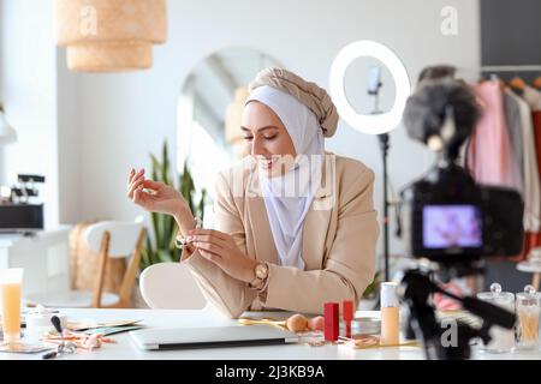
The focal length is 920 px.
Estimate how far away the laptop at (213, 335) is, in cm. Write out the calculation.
Edge pixels: (133, 340), (295, 333)
Real size ≈ 29.9 cm
Size in the image = √((295 − 133)² + (340 − 333)²) = 162 px
Distance from the camera = focal length × real size ÷ size in the image = 920 × 29.9 ÷ 162 = 169.8 cm
